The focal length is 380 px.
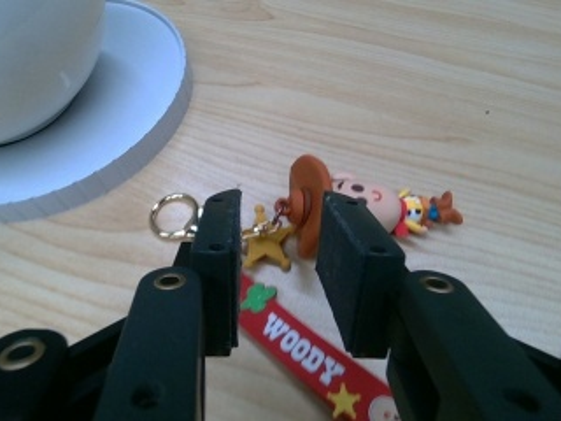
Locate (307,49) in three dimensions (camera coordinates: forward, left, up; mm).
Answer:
(232, -16, 97)

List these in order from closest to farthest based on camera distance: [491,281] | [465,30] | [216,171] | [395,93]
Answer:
1. [491,281]
2. [216,171]
3. [395,93]
4. [465,30]

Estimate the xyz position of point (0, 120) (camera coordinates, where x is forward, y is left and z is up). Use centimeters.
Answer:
(14.5, 11.4, 3.7)

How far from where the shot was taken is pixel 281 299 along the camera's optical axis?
0.500 ft

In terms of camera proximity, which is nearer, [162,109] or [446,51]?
[162,109]

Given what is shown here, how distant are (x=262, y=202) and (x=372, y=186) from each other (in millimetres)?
50

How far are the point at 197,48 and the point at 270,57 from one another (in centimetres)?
4.8

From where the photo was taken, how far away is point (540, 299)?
0.500 ft

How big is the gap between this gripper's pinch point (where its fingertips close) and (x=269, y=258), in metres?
0.050

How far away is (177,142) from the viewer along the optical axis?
0.196m

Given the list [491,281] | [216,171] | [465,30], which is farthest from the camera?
[465,30]

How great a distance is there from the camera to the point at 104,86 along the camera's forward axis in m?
0.200

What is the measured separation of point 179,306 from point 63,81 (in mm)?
143

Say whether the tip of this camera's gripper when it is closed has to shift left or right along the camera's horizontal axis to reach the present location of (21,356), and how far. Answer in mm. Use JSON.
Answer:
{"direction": "left", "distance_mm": 38}

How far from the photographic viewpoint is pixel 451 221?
16.4 cm

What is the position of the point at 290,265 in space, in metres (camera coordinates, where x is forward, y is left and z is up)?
(0.159, -0.004, -0.023)

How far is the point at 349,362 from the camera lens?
5.12 inches

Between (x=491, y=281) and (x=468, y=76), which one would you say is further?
(x=468, y=76)

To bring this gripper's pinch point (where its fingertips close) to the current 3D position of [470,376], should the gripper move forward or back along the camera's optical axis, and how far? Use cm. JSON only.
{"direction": "back", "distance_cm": 6.1}

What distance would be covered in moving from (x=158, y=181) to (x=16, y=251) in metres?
0.071

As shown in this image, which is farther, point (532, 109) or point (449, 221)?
point (532, 109)

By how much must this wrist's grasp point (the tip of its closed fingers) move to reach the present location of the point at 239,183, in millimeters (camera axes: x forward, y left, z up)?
(69, 20, 19)

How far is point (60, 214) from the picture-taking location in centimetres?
17.4

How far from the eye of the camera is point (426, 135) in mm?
196

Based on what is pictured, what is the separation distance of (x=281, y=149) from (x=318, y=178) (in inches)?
2.62

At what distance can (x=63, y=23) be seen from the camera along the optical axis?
0.470 ft

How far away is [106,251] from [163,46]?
4.97 inches
